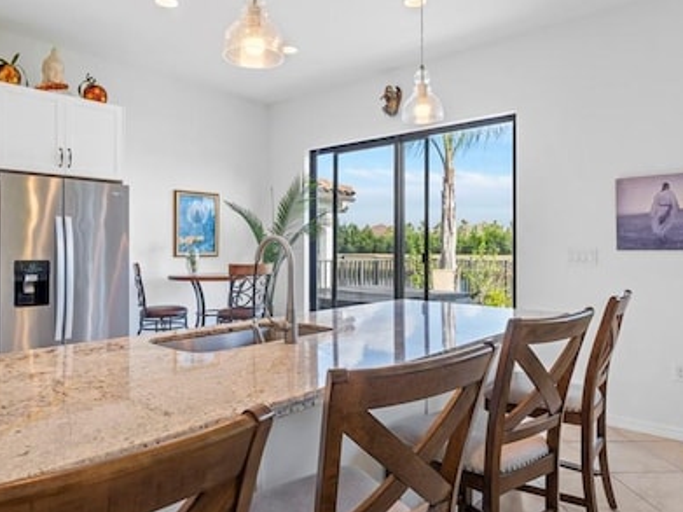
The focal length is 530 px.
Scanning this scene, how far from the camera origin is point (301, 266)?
5863 mm

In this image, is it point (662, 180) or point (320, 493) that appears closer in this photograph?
point (320, 493)

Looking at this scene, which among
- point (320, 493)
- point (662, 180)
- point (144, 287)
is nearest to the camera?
point (320, 493)

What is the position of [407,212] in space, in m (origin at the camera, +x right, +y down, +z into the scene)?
(0.62, -0.42, 5.09)

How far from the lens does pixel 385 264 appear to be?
5262 mm

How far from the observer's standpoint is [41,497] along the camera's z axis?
0.44 m

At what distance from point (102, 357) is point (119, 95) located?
3.92 m

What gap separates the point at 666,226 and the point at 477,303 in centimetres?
150

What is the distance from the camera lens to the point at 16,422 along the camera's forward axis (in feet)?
2.99

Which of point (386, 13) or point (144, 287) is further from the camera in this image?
point (144, 287)

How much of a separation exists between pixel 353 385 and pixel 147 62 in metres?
4.58

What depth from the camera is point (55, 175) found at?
3.69m

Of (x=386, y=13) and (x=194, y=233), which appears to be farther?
(x=194, y=233)

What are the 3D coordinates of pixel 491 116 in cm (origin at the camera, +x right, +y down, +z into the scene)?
(120, -113, 433)

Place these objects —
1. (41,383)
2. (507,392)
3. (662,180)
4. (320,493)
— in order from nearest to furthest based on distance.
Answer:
(320,493) < (41,383) < (507,392) < (662,180)

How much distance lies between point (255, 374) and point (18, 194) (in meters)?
2.75

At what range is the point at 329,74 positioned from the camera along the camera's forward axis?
498 cm

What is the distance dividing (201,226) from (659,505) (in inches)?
170

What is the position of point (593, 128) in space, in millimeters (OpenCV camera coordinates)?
(1743, -890, 3786)

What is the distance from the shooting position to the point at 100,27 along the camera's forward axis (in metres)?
3.85

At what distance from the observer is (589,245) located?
3.81 m

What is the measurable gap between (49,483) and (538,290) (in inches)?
157

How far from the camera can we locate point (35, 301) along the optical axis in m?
3.37
